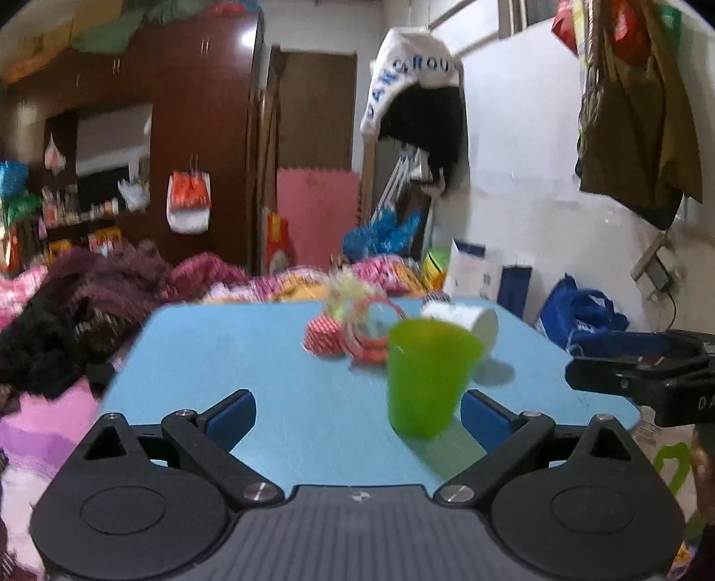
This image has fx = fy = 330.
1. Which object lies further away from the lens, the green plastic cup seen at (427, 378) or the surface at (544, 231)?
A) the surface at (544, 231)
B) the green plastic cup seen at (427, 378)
A) the surface at (544, 231)
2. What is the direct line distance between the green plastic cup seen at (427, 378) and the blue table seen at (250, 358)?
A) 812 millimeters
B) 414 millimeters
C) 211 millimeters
C) 211 millimeters
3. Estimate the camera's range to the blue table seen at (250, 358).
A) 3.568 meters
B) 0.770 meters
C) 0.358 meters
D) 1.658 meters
C) 0.358 meters
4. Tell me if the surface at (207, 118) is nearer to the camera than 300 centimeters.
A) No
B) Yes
B) Yes
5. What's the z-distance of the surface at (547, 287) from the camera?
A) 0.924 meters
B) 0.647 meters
A) 0.924 meters
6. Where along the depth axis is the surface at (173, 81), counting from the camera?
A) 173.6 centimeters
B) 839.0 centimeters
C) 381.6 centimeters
A) 173.6 centimeters
